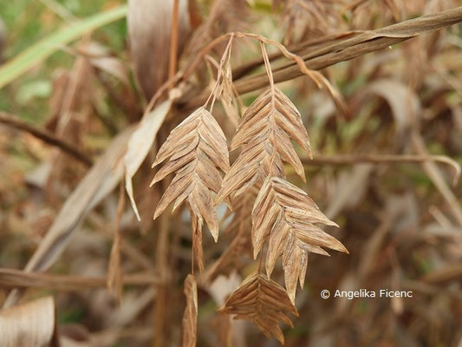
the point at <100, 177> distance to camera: 21.5 cm
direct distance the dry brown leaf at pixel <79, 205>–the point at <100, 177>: 0.9 cm
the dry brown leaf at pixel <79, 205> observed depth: 21.2 cm
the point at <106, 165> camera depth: 21.7 cm
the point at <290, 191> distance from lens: 14.9 cm
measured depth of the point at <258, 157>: 15.2 cm
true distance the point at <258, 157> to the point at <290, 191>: 0.9 cm
